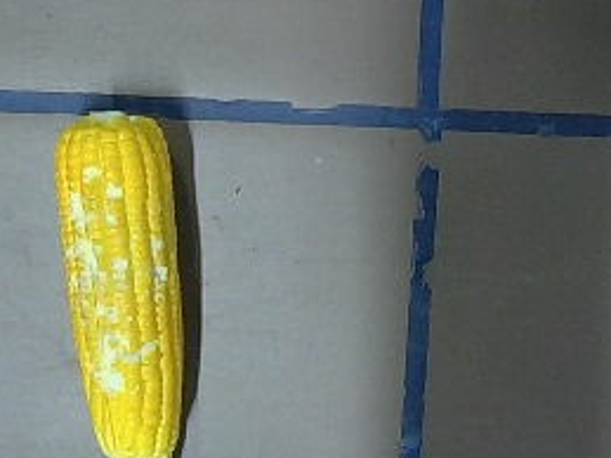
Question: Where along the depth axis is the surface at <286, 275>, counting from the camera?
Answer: The z-distance from the camera to the surface at <286, 275> is 50.9 cm.

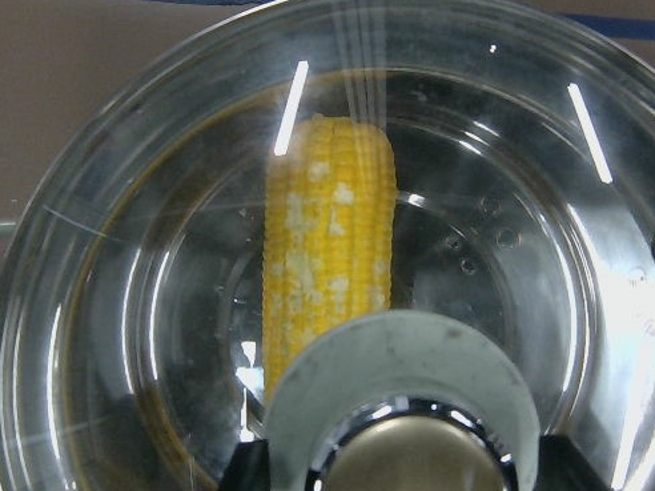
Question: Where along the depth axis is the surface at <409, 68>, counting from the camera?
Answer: The z-distance from the camera to the surface at <409, 68> is 19.1 cm.

